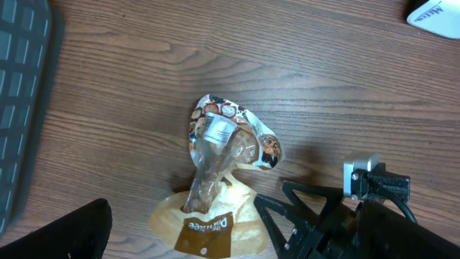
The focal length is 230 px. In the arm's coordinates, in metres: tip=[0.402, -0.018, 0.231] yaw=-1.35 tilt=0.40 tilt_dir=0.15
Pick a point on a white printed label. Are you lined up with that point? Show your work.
White printed label: at (219, 128)
Spot straight below the gripper: (225, 148)
Gap right in the picture ≈ -0.008 m
Gap up in the picture ≈ 0.025 m
Picture right, in the arm's axes = (cos(yaw), sin(yaw)) = (cos(-1.35), sin(-1.35)) = (0.219, -0.976)
Picture up, in the arm's axes = (-sin(yaw), cos(yaw)) = (0.976, 0.219)
Move = gap right × picture right + gap up × picture up = -0.008 × (0.219, -0.976) + 0.025 × (0.976, 0.219) = (0.023, 0.013) m
New position = tip + move = (0.402, -0.018) + (0.023, 0.013) = (0.425, -0.005) m
Distance to move = √(0.023² + 0.013²) = 0.026 m
Lined up (within 0.02 m)? 0.026 ≥ 0.02, so no
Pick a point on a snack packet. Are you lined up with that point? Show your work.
Snack packet: at (205, 220)
Spot straight below the gripper: (225, 148)
Gap right in the picture ≈ -0.024 m
Gap up in the picture ≈ -0.089 m
Picture right, in the arm's axes = (cos(yaw), sin(yaw)) = (cos(-1.35), sin(-1.35)) = (0.219, -0.976)
Picture up, in the arm's axes = (-sin(yaw), cos(yaw)) = (0.976, 0.219)
Move = gap right × picture right + gap up × picture up = -0.024 × (0.219, -0.976) + (-0.089) × (0.976, 0.219) = (-0.092, 0.004) m
New position = tip + move = (0.402, -0.018) + (-0.092, 0.004) = (0.310, -0.014) m
Distance to move = √((-0.092)² + 0.004²) = 0.092 m
Lined up (within 0.02 m)? 0.092 ≥ 0.02, so no
